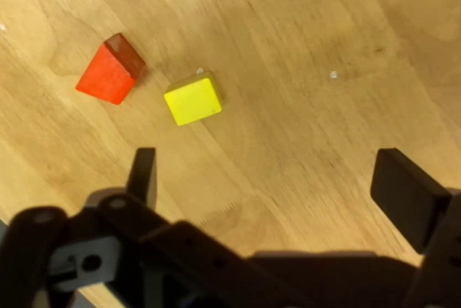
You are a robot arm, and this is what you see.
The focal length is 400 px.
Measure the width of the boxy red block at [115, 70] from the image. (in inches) 1.3 in
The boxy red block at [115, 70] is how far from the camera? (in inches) 10.8 in
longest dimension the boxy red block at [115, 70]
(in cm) 4.7 cm
